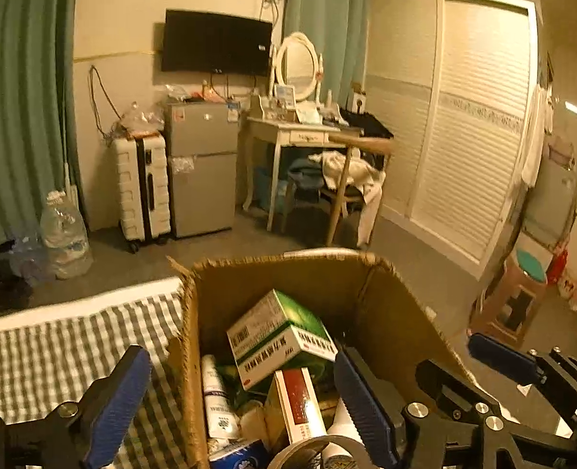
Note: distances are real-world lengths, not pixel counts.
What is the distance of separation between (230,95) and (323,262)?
1.846m

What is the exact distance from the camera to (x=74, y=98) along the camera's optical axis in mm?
1284

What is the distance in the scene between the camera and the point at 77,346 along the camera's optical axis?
11.60 inches

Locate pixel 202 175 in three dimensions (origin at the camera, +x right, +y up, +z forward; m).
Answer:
(-0.469, 0.341, 1.598)

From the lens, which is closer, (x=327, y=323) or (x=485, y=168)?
(x=327, y=323)

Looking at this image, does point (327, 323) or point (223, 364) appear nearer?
point (223, 364)

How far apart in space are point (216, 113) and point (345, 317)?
4.738ft

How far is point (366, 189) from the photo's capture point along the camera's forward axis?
63.28 inches

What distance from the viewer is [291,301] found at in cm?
30.4

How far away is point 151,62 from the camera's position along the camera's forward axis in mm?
1455

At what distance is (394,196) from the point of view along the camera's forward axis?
93.66 inches

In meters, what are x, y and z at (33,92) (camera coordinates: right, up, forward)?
(-1.416, 0.923, 1.116)

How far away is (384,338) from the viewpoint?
324mm

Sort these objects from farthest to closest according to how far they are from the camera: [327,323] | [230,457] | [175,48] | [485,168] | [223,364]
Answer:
[485,168] > [175,48] > [327,323] > [223,364] > [230,457]

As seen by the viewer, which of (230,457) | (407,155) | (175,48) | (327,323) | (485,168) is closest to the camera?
(230,457)

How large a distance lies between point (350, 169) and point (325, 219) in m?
0.653

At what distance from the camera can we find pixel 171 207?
1.599 meters

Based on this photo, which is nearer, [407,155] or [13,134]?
[13,134]

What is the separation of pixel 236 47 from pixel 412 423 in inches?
80.85

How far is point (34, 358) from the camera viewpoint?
0.854 ft

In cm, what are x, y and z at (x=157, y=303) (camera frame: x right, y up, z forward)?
(-18.5, -9.5, 38.3)

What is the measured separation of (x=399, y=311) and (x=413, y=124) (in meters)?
2.177

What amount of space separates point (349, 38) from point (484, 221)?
1721mm
